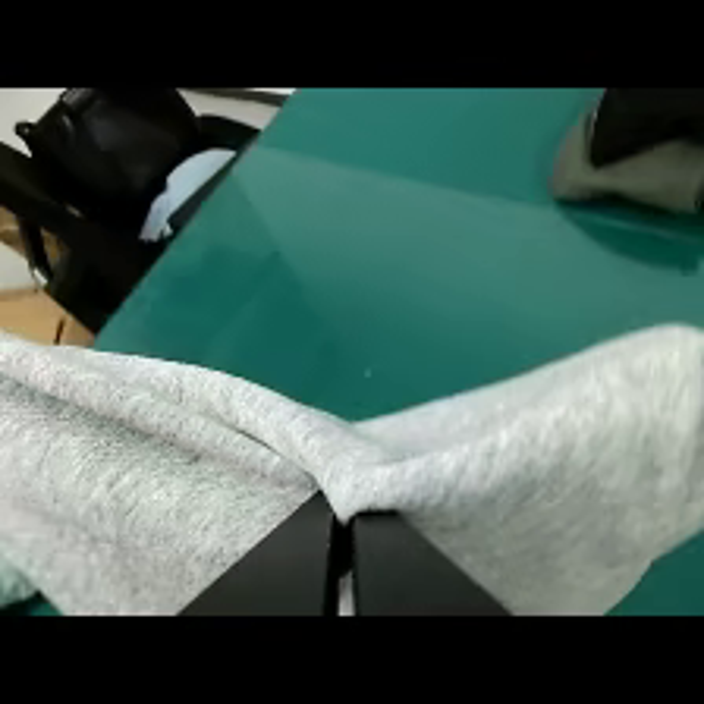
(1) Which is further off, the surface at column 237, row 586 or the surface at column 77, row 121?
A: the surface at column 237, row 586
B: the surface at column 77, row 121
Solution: B
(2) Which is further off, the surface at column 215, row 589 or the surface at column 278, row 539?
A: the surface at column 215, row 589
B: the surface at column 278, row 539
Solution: B
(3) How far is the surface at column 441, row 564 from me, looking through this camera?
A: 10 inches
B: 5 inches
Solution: B
